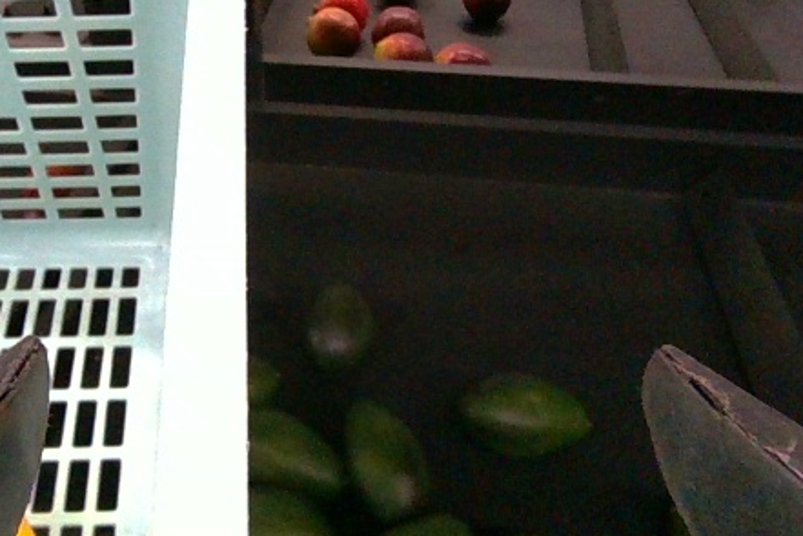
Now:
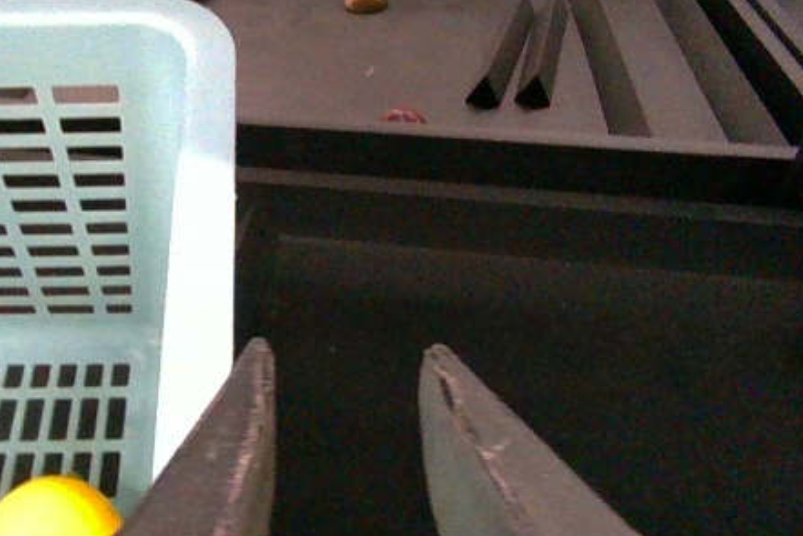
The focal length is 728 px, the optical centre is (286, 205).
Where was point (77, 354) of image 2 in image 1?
[87, 258]
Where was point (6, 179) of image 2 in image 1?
[17, 67]
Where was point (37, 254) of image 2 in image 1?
[48, 151]
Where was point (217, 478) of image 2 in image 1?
on the gripper
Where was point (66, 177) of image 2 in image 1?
[76, 65]
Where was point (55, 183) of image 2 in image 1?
[66, 71]
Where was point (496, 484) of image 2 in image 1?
on the gripper
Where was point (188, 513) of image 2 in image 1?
on the gripper
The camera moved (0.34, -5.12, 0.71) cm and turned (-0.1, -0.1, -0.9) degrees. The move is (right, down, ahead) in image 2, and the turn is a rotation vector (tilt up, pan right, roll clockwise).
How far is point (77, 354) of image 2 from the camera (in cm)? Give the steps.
In image 1: (87, 258)
Lens distortion: small
Without the rotation = (87, 258) rotated by (0.1, 0.1, 0.9) degrees = (88, 254)
Shift in y = 254 - 354 = -100 px
Pixels from centre = 254 - 205 = 49 px
Depth = (focal length * move down - pixels from centre * move ahead) / shift = (728 * (-5.12) - 49 * 0.71) / (-100) = (-3727.36 - 34.79) / (-100) = -3762.15 / (-100) = 37.6 cm
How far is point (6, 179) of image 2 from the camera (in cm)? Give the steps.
In image 1: (17, 67)
Lens distortion: small
Without the rotation = (17, 67) rotated by (0.1, 0.1, 0.9) degrees = (21, 62)
Shift in y = 62 - 179 = -117 px
Pixels from centre = 62 - 205 = -143 px
Depth = (focal length * move down - pixels from centre * move ahead) / shift = (728 * (-5.12) - (-143) * 0.71) / (-117) = (-3727.36 - (-101.53)) / (-117) = -3625.83 / (-117) = 31.0 cm
